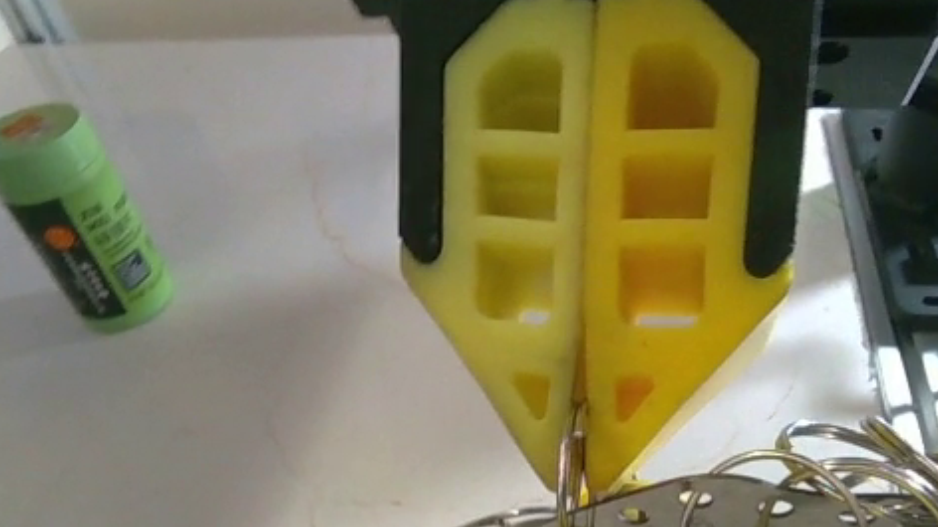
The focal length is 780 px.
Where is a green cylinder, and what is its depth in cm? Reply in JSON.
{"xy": [44, 160], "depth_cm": 34.2}
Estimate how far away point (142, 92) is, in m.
0.615
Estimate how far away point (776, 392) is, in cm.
33.5
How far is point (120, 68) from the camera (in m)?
0.652
